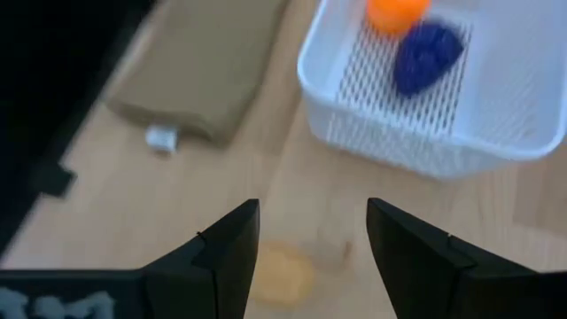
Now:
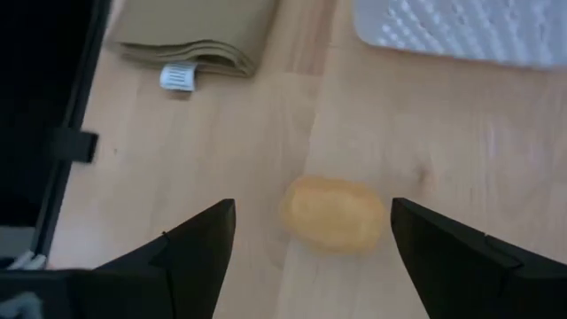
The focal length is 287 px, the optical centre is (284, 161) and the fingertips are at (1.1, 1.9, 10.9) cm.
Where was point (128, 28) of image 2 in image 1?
[130, 92]
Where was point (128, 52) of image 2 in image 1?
[125, 110]
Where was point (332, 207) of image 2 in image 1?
[272, 265]
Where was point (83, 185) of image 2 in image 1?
[47, 217]
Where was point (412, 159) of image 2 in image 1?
[340, 234]
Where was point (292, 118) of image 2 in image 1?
[251, 186]
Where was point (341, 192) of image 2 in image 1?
[282, 253]
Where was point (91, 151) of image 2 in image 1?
[64, 187]
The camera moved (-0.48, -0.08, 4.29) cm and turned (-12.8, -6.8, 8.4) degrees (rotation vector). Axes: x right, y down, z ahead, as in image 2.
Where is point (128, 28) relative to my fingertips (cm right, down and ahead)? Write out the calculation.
Same point in image 1: (130, 92)
Lens distortion: small
Corrected for the turn = (130, 92) rotated by (12.8, 6.8, -8.4) degrees = (149, 48)
Parallax in x = 149 − 128 = 21 px
Pixels from centre = 149 − 284 = -135 px
Depth = (focal length × move right − pixels from centre × move ahead) ÷ parallax = (287 × (-0.48) − (-135) × 4.29) ÷ 21 = (-137.76 − (-579.15)) ÷ 21 = 441.39 ÷ 21 = 21.0 cm
Right of the camera ≈ -11.6 cm
Down from the camera ≈ -9.8 cm
Offset = (right, down, depth) − fingertips = (-11.6, -9.8, 21.0) − (1.1, 1.9, 10.9) = (-12.7, -11.7, 10.1) cm
If I closed now, would that point be between the fingertips? no
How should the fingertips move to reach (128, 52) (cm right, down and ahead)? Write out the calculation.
Same point in image 1: (125, 110)
Lens distortion: small
Corrected for the turn = (125, 110) rotated by (12.8, 6.8, -8.4) degrees = (149, 67)
Parallax in x = 149 − 128 = 21 px
Pixels from centre = 149 − 284 = -135 px
Depth = (focal length × move right − pixels from centre × move ahead) ÷ parallax = (287 × (-0.48) − (-135) × 4.29) ÷ 21 = (-137.76 − (-579.15)) ÷ 21 = 441.39 ÷ 21 = 21.0 cm
Right of the camera = (x − centre x) × depth ÷ focal length = (128 − 284) × 21.0 ÷ 287 = -11.4 cm
Down from the camera = (y − centre y) × depth ÷ focal length = (52 − 161) × 21.0 ÷ 287 = -8.0 cm
Offset = (right, down, depth) − fingertips = (-11.4, -8.0, 21.0) − (1.1, 1.9, 10.9) = (-12.5, -9.9, 10.1) cm
If I closed now, would that point be between the fingertips? no
